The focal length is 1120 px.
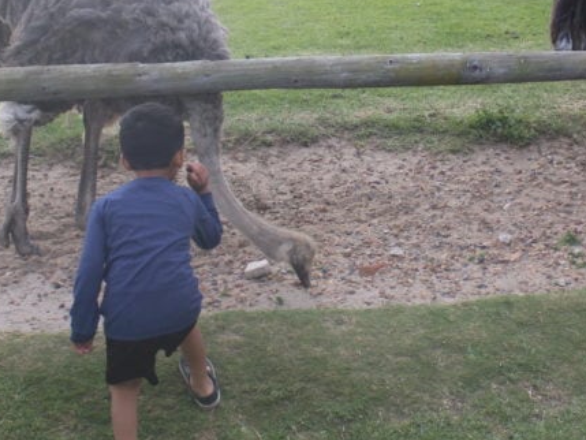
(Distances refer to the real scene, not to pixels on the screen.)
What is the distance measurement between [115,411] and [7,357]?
0.79 metres

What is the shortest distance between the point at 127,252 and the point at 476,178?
3.18m

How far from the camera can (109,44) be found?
497 cm

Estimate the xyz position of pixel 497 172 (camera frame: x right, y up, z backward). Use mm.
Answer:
(1133, 260, -6156)

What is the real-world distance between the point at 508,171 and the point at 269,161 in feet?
4.46

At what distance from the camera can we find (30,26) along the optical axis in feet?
16.8

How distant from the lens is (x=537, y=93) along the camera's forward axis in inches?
287

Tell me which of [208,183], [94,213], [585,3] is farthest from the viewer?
[585,3]

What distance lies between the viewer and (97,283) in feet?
10.7

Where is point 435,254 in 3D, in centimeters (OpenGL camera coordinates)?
(65, -16, -514)

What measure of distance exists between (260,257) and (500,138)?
81.4 inches

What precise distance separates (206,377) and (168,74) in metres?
1.23

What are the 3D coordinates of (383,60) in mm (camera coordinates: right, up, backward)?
(354, 625, -4355)

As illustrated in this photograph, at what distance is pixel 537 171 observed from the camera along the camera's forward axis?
6.18 m

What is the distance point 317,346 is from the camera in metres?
4.04

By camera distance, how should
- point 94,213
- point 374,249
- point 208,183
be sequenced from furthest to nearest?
1. point 374,249
2. point 208,183
3. point 94,213

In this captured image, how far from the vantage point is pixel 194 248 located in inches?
210

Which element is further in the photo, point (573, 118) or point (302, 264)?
point (573, 118)

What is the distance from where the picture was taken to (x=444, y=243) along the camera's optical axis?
526 cm

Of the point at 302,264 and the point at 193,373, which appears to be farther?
the point at 302,264

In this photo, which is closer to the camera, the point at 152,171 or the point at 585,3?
the point at 152,171

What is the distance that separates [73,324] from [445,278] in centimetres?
208

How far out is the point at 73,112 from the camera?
713cm
